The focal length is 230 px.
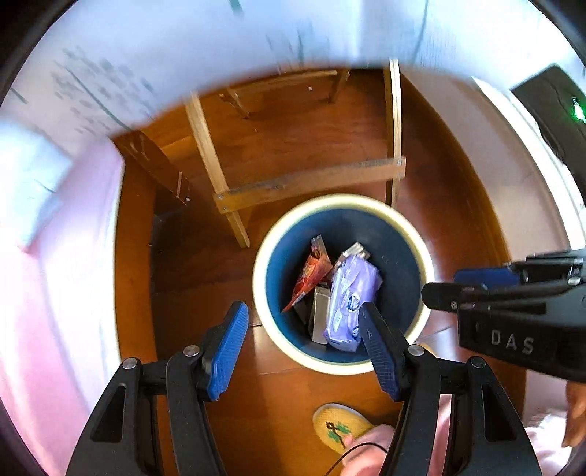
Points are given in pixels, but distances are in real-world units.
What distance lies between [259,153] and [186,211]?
294mm

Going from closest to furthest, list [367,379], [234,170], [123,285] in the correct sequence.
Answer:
[123,285] → [367,379] → [234,170]

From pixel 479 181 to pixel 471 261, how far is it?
9.73 inches

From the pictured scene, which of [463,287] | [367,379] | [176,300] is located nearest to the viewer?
[463,287]

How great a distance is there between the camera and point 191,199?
626mm

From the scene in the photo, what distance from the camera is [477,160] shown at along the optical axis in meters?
0.48

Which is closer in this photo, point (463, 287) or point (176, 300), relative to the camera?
point (463, 287)

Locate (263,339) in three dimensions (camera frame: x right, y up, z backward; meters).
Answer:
(-0.081, -0.211, -0.483)

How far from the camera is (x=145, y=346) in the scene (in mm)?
316

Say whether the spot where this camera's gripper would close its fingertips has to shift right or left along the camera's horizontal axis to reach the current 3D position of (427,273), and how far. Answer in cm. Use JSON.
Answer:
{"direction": "right", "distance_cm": 17.5}

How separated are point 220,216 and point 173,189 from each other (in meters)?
0.17

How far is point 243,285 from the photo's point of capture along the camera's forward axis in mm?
541

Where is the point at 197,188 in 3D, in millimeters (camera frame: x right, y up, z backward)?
(-314, 185, -637)

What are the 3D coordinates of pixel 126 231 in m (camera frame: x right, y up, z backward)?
(-0.328, 0.032, -0.336)

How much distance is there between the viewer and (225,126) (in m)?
0.72

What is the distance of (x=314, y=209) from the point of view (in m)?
0.33

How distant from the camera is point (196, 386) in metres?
0.06

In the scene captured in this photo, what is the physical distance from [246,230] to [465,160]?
0.72 meters

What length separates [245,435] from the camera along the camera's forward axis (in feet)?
1.36

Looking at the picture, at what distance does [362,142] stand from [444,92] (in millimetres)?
380

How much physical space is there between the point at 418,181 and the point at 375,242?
38.4cm

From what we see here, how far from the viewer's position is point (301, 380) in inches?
17.78

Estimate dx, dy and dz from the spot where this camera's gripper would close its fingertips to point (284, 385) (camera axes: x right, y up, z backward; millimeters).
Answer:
(-31, -283, -319)

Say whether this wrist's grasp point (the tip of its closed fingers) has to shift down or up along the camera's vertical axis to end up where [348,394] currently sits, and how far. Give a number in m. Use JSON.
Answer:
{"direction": "down", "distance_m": 0.304}

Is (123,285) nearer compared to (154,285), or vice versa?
(123,285)

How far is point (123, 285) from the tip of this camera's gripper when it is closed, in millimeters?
350
